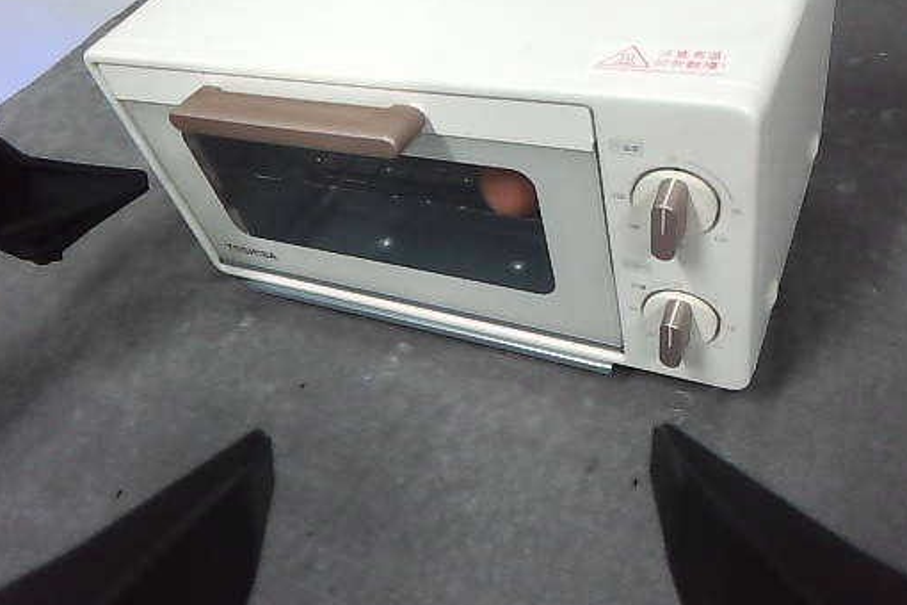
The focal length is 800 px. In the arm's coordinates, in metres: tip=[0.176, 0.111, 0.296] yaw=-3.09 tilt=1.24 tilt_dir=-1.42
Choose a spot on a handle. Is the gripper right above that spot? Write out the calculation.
Handle: at (365, 130)
Going straight down, the gripper lands: below the picture
Offset right in the picture ≈ -0.064 m
Offset up in the picture ≈ 0.232 m
Picture right, in the arm's axes = (cos(yaw), sin(yaw)) = (cos(-3.09), sin(-3.09)) = (-0.999, -0.052)
Picture up, in the arm's axes = (-sin(yaw), cos(yaw)) = (0.052, -0.999)
Move = offset right · picture right + offset up · picture up = -0.064 · (-0.999, -0.052) + 0.232 · (0.052, -0.999) = (0.076, -0.228) m
Target = tip + move = (0.176, 0.111) + (0.076, -0.228) = (0.252, -0.117) m
Distance to move = √(0.076² + (-0.228)²) = 0.240 m
Lined up (within 0.02 m)? 0.240 ≥ 0.02, so no
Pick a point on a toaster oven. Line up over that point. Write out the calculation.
Toaster oven: at (504, 112)
Going straight down, the gripper lands: below the picture
Offset right in the picture ≈ -0.002 m
Offset up in the picture ≈ 0.226 m
Picture right, in the arm's axes = (cos(yaw), sin(yaw)) = (cos(-3.09), sin(-3.09)) = (-0.999, -0.052)
Picture up, in the arm's axes = (-sin(yaw), cos(yaw)) = (0.052, -0.999)
Move = offset right · picture right + offset up · picture up = -0.002 · (-0.999, -0.052) + 0.226 · (0.052, -0.999) = (0.014, -0.226) m
Target = tip + move = (0.176, 0.111) + (0.014, -0.226) = (0.190, -0.115) m
Distance to move = √(0.014² + (-0.226)²) = 0.226 m
Lined up already (within 0.02 m)? 0.226 ≥ 0.02, so no
